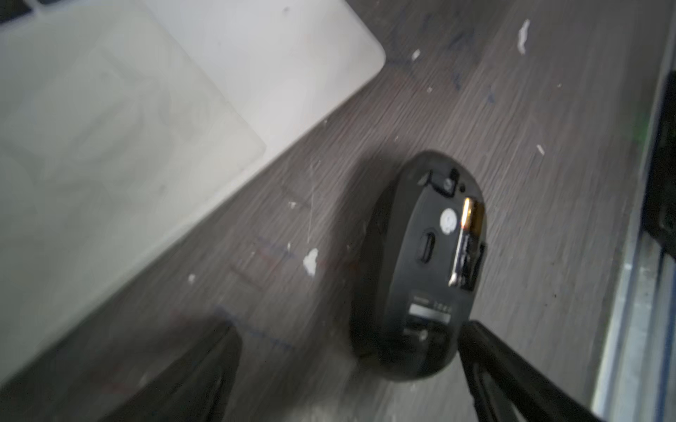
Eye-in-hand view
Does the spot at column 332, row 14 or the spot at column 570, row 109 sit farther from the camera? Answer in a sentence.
It's the spot at column 570, row 109.
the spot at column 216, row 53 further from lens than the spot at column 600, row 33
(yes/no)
No.
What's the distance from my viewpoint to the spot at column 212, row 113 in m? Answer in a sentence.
I'd estimate 0.105 metres.
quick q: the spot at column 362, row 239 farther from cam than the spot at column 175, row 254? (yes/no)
Yes.
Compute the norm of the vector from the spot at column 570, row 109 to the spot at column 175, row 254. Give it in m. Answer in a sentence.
I get 0.293 metres.
